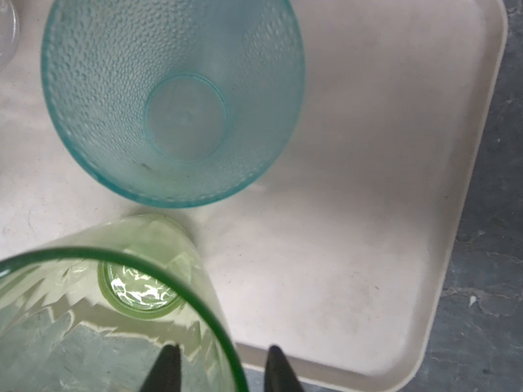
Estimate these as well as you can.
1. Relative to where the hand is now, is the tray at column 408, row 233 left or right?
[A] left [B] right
[B] right
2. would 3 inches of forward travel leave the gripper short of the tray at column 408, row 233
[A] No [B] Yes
[B] Yes
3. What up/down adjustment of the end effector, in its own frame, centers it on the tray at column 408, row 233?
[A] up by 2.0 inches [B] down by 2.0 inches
[B] down by 2.0 inches
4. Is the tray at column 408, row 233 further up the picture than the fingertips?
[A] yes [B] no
[A] yes
